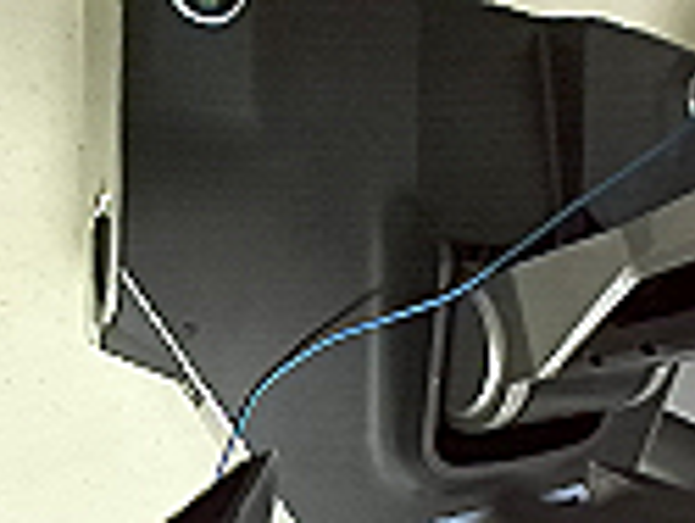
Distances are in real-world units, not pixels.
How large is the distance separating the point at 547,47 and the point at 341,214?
31.6cm

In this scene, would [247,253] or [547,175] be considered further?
[547,175]

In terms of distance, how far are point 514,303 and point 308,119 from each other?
196 mm

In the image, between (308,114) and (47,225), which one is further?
(47,225)

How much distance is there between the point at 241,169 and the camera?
35.9 cm

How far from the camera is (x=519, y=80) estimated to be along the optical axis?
513 millimetres

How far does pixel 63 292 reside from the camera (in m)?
0.583

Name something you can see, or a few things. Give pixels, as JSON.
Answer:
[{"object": "thin blue wire", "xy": [469, 286]}]

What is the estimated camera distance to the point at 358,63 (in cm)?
38.4

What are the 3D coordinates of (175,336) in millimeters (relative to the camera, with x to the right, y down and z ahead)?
(-117, 51, 343)

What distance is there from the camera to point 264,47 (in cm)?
36.2

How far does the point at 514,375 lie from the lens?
329mm

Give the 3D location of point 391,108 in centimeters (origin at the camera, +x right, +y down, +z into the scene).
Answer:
(3.5, -11.9, 39.2)

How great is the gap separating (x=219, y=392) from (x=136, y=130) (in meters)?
0.186

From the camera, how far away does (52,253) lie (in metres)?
0.573

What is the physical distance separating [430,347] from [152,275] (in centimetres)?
20.1

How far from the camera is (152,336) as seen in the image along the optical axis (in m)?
0.343
